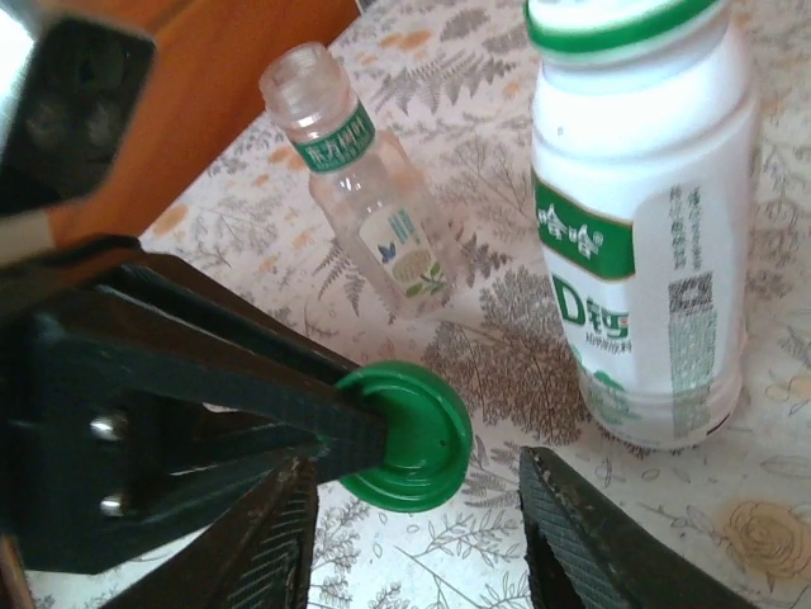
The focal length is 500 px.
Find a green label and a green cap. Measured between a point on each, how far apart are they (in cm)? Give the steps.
Green label: pixel (331, 152), depth ~ 23.3 cm
Green cap: pixel (428, 440), depth ~ 13.4 cm
Gap across the image ~ 11.7 cm
Depth gap = 23.3 - 13.4 = 9.9 cm
Total distance = sqrt(gap across the image**2 + depth gap**2) = sqrt(11.7**2 + 9.9**2) = 15.3 cm
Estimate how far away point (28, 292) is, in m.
0.11
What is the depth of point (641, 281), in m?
0.13
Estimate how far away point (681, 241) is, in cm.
12.0
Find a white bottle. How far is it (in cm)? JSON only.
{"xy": [646, 107], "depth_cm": 10.0}
